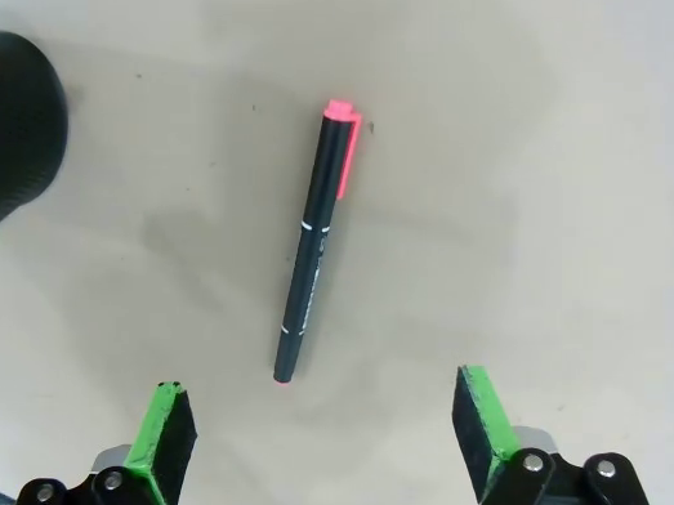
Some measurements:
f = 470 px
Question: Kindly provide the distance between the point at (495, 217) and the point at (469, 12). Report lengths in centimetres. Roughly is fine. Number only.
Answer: 8

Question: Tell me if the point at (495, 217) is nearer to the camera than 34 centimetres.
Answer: Yes.

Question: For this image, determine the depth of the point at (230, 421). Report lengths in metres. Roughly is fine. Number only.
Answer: 0.24

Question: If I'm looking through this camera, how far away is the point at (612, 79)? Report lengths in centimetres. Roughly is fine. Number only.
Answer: 16

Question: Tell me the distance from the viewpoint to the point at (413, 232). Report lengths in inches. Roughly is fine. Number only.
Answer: 7

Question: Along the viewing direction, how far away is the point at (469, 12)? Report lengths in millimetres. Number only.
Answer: 146

